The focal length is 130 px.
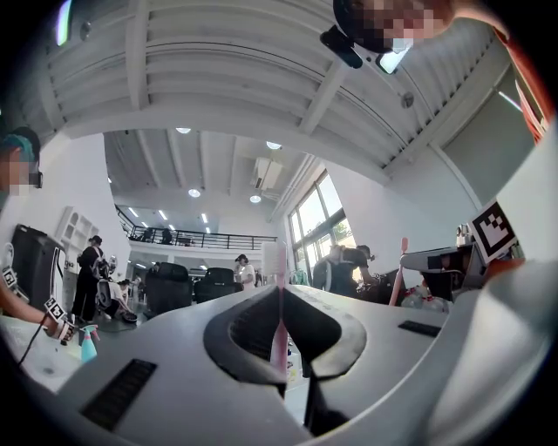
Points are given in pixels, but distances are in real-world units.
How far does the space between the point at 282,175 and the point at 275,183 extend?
0.541m

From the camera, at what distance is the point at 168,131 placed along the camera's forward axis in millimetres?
3811

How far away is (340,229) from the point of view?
12.695 feet

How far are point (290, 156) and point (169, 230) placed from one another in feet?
23.718

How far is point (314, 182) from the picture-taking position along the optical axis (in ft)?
17.068

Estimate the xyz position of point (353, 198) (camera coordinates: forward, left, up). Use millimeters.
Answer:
(3067, -1904, 563)

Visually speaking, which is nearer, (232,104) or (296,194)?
(232,104)

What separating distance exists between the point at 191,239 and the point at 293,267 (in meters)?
5.264

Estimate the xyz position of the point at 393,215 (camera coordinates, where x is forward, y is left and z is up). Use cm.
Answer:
(210.0, -225.1, 9.1)

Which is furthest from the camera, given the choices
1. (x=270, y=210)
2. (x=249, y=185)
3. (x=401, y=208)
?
(x=270, y=210)

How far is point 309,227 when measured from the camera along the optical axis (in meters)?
5.392

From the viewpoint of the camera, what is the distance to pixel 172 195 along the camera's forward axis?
6188mm

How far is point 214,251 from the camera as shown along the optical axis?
234.13 inches

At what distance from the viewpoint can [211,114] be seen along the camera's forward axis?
3.344 feet

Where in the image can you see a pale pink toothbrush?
(279, 348)

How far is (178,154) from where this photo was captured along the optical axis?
483.0 cm

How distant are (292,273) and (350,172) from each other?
4.386 metres

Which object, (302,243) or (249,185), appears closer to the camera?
(302,243)
